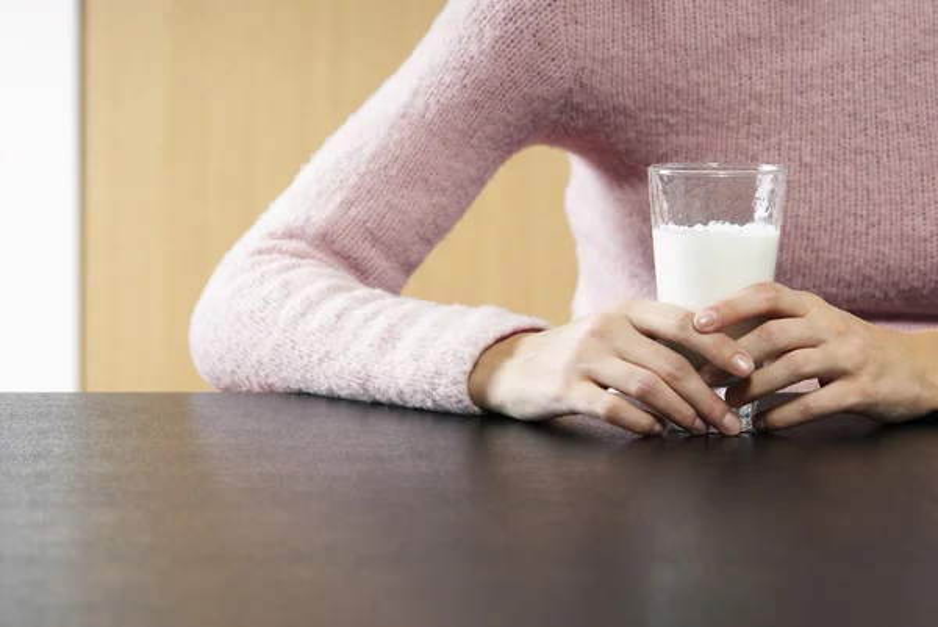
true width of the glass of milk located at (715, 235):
7 centimetres
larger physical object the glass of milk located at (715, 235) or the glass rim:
the glass of milk
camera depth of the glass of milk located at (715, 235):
108 centimetres
